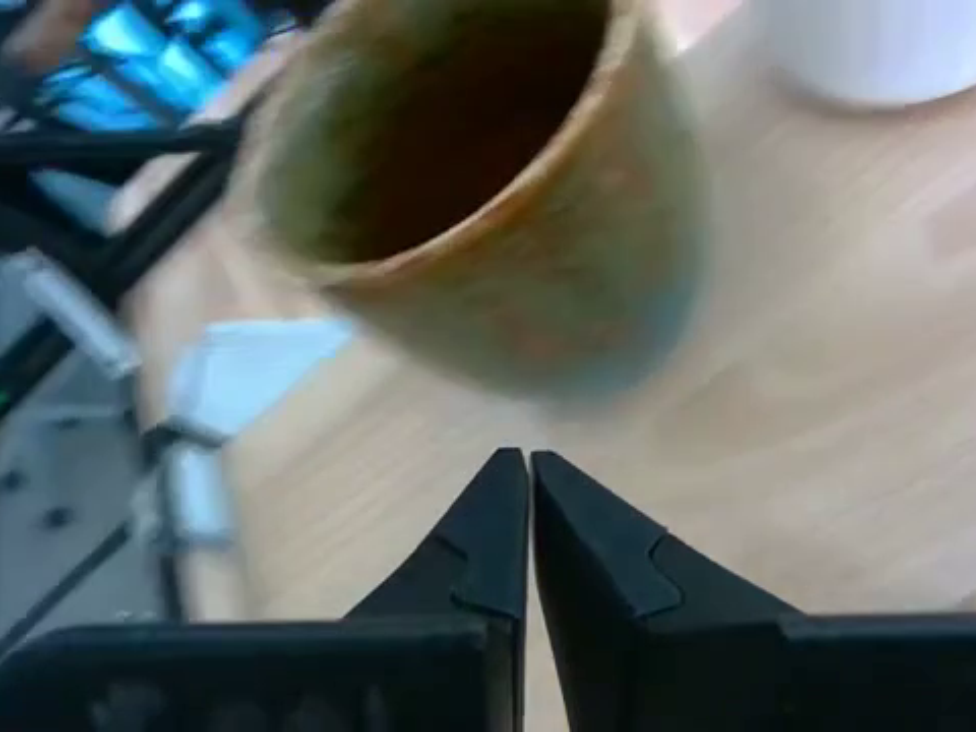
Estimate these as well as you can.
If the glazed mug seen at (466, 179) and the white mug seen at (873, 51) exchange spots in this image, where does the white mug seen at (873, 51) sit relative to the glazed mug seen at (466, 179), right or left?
left
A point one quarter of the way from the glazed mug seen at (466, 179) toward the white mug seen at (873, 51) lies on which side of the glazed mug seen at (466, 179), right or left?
right
